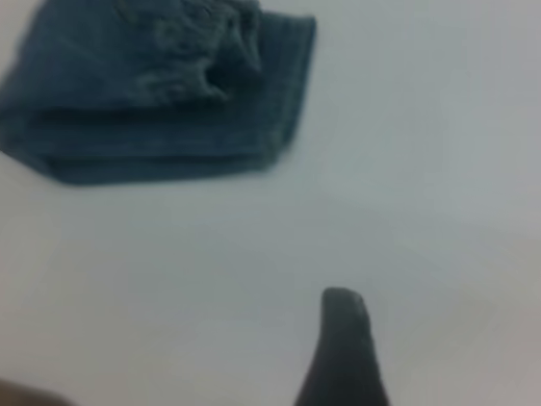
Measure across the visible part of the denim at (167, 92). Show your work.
Actual span ≈ 27.4 cm
Opposite edges: (24, 38), (291, 139)
Span in the image = √((291 − 24)² + (139 − 38)²) = 285 px
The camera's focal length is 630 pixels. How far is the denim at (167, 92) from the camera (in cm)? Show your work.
Depth = focal length × actual span ÷ span in the image = 630 × 27.4 ÷ 285 = 60.6 cm
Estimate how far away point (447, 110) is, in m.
0.608
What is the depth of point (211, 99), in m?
0.564
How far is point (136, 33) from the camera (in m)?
0.585
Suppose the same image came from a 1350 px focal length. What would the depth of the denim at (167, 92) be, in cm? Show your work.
Depth = focal length × actual span ÷ span in the image = 1350 × 27.4 ÷ 285 = 129.8 cm
